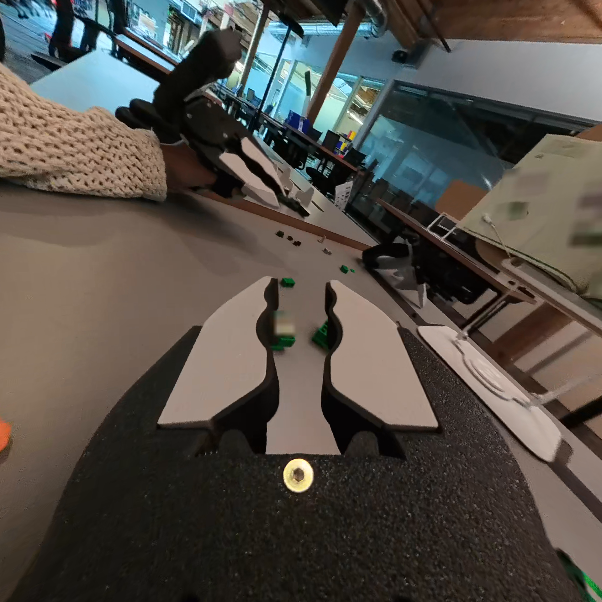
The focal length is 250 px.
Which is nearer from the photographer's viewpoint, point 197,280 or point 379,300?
point 197,280

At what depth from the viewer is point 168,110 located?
0.954 ft

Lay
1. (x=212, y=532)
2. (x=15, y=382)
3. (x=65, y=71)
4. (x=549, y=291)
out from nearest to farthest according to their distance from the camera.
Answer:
(x=212, y=532) < (x=15, y=382) < (x=549, y=291) < (x=65, y=71)

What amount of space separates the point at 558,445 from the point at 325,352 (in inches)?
15.42

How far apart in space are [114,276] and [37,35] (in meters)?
5.741

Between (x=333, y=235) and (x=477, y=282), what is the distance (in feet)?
4.652

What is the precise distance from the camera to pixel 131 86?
763 mm

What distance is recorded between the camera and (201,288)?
0.810 feet

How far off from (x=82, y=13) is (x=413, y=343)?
10.621 feet

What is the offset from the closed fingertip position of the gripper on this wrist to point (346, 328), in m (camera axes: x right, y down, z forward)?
(0.016, 0.020, -0.050)

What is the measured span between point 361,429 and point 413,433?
1.2cm

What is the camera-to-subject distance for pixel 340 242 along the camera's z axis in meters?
0.628

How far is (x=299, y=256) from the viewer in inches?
17.07

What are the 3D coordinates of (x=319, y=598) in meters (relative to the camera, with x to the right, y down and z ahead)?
(0.003, 0.043, 0.036)

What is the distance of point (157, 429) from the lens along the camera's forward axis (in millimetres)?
61

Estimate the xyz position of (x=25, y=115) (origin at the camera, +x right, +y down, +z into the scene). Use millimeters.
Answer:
(-229, -154, 210)

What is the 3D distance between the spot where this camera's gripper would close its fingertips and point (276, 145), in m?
4.992

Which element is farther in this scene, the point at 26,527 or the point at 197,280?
the point at 197,280

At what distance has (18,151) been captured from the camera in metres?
0.208

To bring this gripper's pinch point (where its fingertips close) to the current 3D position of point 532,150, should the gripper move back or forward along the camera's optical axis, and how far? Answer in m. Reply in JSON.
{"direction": "forward", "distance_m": 0.247}

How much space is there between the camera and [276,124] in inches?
149.38

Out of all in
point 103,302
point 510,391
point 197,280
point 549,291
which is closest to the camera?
point 103,302

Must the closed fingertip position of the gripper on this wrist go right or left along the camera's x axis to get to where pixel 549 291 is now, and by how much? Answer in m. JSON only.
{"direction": "right", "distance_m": 0.331}

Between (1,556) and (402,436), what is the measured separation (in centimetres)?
14.4

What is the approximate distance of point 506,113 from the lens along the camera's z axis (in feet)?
11.250

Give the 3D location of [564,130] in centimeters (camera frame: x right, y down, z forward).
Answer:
(308.7, -199.5, 296.2)

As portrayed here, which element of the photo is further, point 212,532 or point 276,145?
point 276,145
